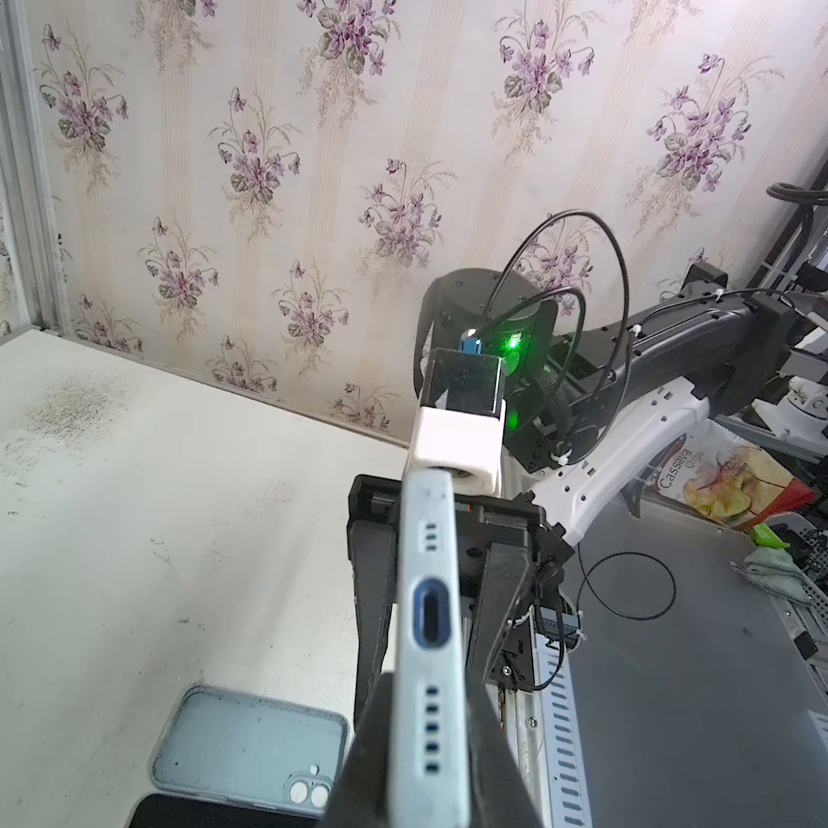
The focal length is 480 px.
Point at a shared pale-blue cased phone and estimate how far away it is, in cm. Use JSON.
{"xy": [428, 751], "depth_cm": 6.7}
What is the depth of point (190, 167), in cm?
68.0
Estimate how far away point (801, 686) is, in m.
0.639
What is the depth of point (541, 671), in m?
0.540
